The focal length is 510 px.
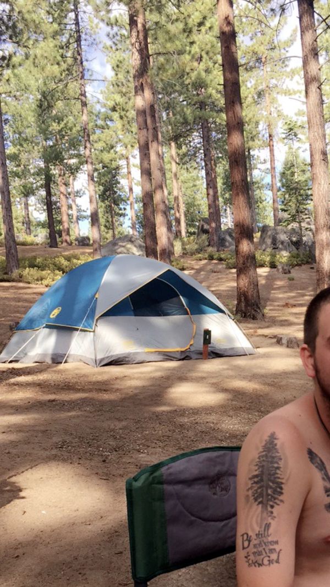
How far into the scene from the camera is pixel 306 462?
4.52 ft

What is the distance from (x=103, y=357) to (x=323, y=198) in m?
6.66

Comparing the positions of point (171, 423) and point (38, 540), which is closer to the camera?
point (38, 540)

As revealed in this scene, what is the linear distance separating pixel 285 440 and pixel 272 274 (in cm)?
2067

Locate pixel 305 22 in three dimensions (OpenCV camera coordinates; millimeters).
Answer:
(3196, -6166, 11688)

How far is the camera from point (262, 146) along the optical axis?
3541 cm

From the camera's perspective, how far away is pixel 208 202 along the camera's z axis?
1056 inches

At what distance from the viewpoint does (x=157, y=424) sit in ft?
17.4

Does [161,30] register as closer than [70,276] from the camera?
No

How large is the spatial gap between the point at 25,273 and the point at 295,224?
17848 millimetres

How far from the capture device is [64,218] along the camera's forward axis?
34.5 m

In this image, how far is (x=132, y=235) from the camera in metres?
27.4

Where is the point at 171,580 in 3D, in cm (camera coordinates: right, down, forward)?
(3, 152, 271)

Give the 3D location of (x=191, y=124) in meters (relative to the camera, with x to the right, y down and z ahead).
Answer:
(1.42, -9.21, 27.95)

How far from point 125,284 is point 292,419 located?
7363 mm

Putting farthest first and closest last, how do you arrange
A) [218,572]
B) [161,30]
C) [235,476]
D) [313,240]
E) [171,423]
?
[313,240] → [161,30] → [171,423] → [218,572] → [235,476]

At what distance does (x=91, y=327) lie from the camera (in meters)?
8.34

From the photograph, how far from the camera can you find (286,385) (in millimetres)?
6820

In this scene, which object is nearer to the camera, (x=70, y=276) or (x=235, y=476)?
(x=235, y=476)

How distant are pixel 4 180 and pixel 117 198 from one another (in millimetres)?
28615

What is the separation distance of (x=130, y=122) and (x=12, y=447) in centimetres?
2996

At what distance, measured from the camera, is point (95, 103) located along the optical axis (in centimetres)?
3369

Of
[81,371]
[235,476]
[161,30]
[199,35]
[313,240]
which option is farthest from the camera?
[313,240]
